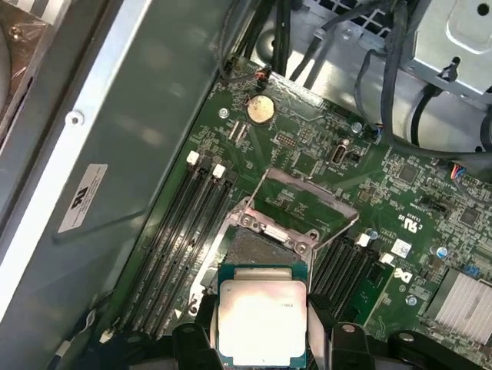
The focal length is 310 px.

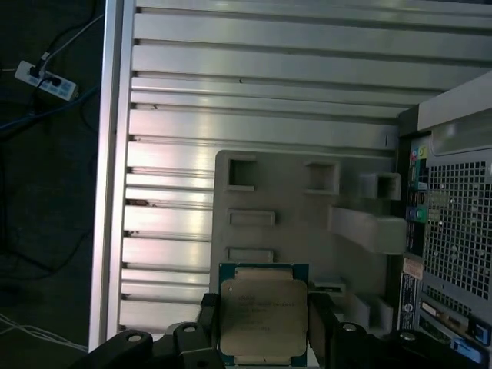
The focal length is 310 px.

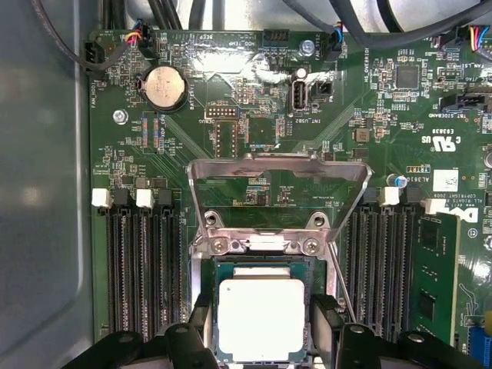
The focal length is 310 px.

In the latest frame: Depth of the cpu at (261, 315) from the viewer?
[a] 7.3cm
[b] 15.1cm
b

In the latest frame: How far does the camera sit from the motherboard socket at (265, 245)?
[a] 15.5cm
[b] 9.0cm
a

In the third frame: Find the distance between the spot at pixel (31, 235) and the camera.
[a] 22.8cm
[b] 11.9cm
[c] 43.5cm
b

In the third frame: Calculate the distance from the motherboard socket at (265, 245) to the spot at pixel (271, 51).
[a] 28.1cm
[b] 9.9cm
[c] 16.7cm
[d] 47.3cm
b

